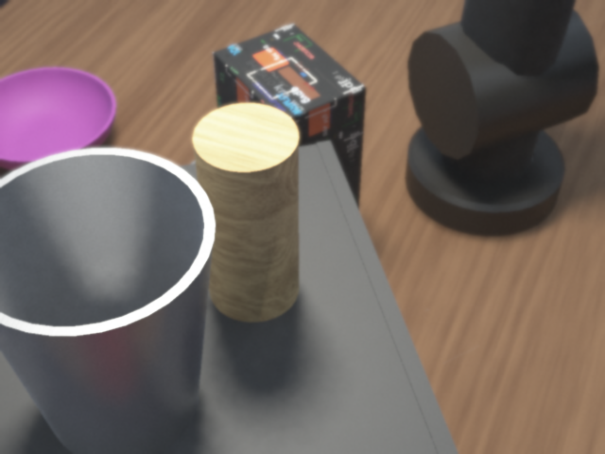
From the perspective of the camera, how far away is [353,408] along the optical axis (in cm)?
36.6

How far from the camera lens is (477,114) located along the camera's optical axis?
65.8 cm

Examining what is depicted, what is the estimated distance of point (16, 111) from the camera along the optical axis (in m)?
0.844

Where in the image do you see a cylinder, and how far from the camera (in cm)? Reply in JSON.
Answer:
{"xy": [250, 208], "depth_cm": 34.8}

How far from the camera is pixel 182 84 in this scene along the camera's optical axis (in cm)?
89.0

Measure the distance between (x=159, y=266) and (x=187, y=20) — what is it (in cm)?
65.5

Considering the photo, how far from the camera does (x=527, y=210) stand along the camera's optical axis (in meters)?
0.732

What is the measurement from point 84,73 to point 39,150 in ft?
0.271

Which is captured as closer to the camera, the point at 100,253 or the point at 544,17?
the point at 100,253

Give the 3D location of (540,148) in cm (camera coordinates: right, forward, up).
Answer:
(19.5, 77.2, 6.4)

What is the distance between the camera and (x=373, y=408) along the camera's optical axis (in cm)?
36.6

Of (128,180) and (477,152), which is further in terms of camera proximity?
(477,152)

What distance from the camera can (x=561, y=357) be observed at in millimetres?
667

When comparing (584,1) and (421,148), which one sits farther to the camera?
(584,1)

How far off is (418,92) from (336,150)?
12.2cm

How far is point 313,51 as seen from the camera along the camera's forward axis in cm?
64.4

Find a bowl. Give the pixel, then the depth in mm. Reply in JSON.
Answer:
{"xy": [52, 114], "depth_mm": 851}

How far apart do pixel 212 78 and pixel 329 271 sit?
51.7 centimetres

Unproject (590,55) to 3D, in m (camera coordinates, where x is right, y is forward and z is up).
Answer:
(0.209, 0.683, 0.124)
